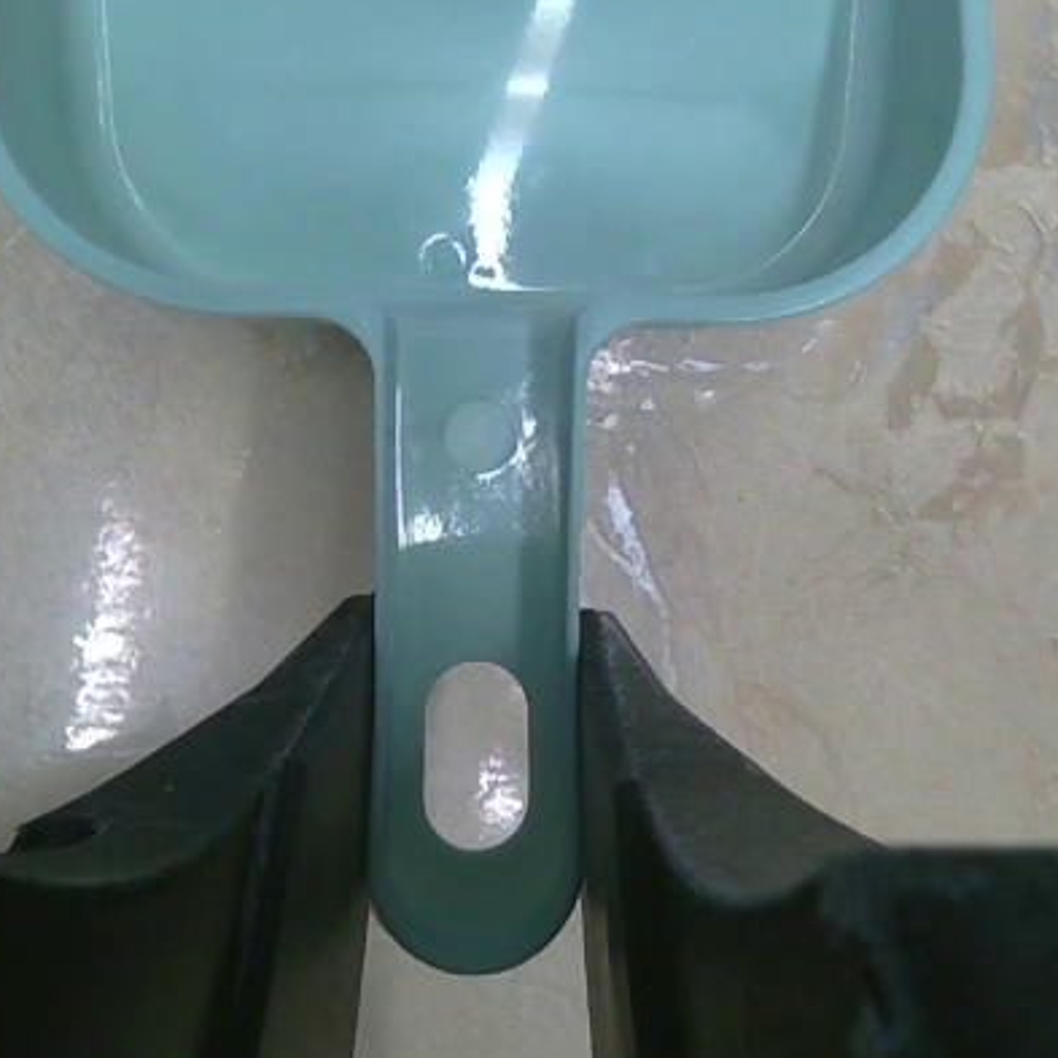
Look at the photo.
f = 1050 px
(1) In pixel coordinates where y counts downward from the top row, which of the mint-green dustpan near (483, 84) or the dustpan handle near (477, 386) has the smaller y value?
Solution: the mint-green dustpan
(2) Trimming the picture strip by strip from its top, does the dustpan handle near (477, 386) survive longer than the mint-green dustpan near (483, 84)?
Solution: yes
